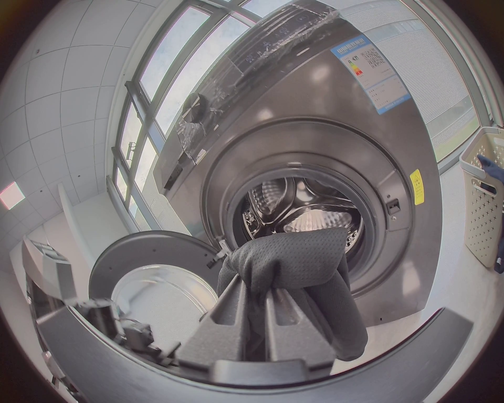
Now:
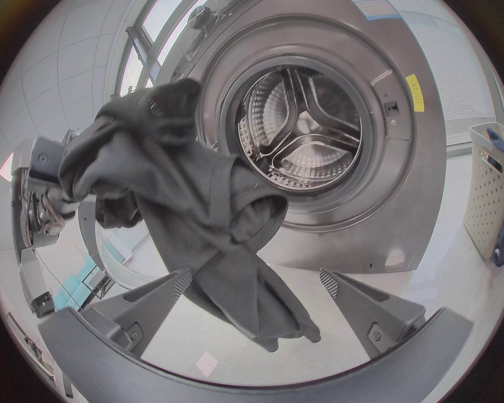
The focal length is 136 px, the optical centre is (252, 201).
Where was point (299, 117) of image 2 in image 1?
[297, 189]
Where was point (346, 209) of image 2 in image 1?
[353, 286]
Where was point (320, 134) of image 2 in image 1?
[319, 204]
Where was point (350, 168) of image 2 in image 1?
[353, 249]
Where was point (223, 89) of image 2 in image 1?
[228, 192]
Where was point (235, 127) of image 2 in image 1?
[241, 219]
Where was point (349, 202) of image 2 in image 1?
[355, 282]
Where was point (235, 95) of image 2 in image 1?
[241, 199]
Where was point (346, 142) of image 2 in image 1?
[344, 206]
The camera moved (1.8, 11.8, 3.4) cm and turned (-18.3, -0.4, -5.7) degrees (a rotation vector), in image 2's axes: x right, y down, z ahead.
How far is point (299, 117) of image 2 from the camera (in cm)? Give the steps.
Same point in image 1: (297, 189)
Lens distortion: too large to triangulate
Depth ≈ 42.3 cm
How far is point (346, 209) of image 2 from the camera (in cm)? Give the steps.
Same point in image 1: (353, 286)
Lens distortion: too large to triangulate
Depth ≈ 25.5 cm
